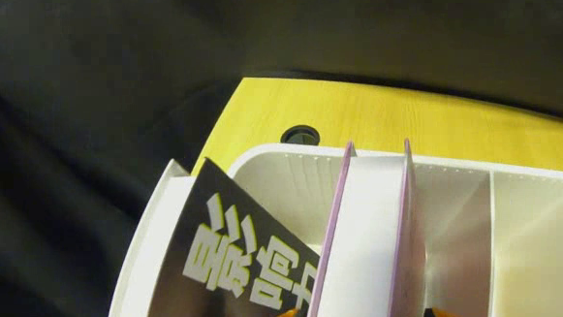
- depth reading for point (130, 173): 536 mm
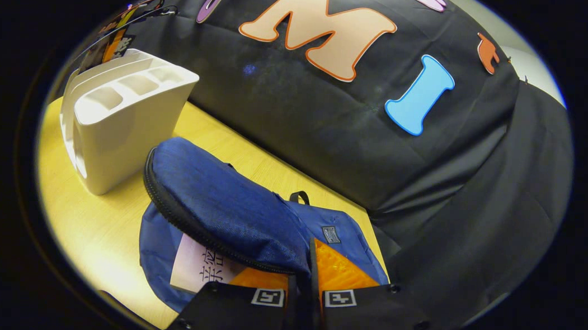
- depth reading for point (291, 135): 538 mm
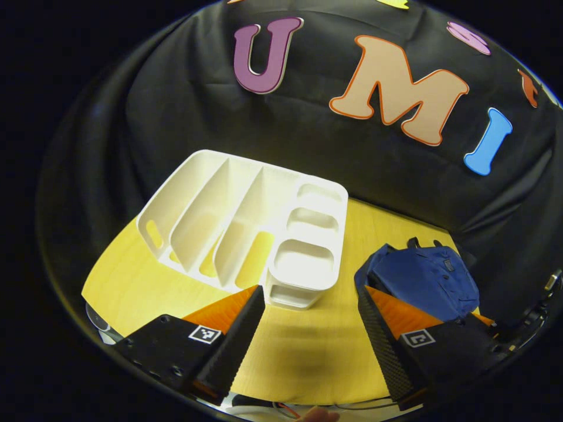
- depth reading for point (399, 120): 364 mm
